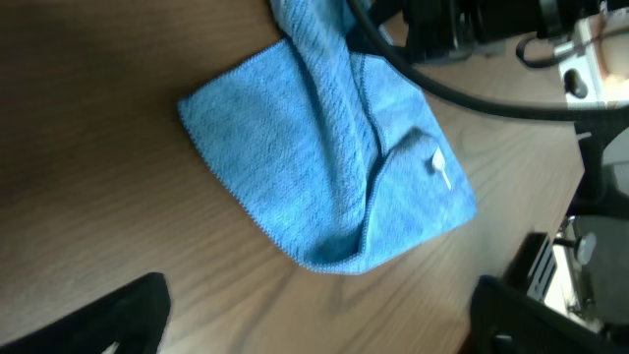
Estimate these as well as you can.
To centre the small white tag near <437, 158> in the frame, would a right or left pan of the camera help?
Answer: Right
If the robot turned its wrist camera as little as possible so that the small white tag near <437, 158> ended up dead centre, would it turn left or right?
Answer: Right
